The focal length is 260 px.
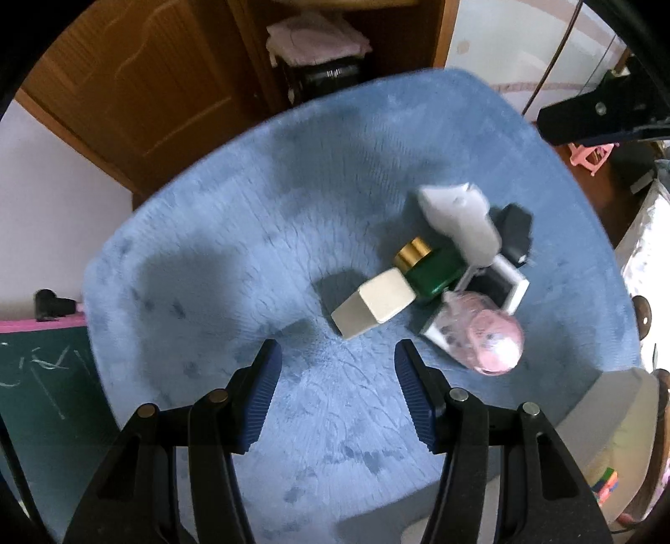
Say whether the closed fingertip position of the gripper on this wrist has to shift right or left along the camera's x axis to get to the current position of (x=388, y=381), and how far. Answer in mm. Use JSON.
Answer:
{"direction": "right", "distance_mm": 41}

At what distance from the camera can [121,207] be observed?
84.9 cm

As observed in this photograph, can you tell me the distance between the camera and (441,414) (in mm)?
67

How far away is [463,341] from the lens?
0.155 meters

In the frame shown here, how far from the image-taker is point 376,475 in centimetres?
16.7

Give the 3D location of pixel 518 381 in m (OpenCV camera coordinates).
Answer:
(0.160, 0.090, 0.172)

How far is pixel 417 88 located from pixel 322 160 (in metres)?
0.165

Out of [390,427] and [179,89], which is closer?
[390,427]

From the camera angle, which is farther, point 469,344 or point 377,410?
point 377,410

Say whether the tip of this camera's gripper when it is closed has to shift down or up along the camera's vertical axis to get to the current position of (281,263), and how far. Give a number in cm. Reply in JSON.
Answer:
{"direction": "up", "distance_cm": 4.8}

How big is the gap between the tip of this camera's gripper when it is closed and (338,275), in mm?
81

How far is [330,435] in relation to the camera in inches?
7.01

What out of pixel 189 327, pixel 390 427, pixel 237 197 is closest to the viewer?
pixel 390 427

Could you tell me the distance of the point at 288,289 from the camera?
20.3cm

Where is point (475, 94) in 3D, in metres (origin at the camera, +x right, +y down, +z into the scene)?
(0.181, -0.241, 0.232)

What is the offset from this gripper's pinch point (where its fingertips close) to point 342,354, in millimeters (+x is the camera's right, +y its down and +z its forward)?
(5, 22, 60)

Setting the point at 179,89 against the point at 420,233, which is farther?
the point at 179,89

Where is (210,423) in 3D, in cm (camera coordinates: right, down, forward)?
(-3.7, 4.2, 6.0)

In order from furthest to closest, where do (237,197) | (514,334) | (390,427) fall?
(237,197), (390,427), (514,334)

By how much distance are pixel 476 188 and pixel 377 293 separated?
15.8cm

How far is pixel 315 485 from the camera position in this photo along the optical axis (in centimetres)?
16.9

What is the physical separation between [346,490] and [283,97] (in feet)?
4.220

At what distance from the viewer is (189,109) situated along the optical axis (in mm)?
794

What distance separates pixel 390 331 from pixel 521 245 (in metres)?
0.134

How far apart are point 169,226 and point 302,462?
26.0 centimetres

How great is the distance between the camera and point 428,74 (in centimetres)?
24.3

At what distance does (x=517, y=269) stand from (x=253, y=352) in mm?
240
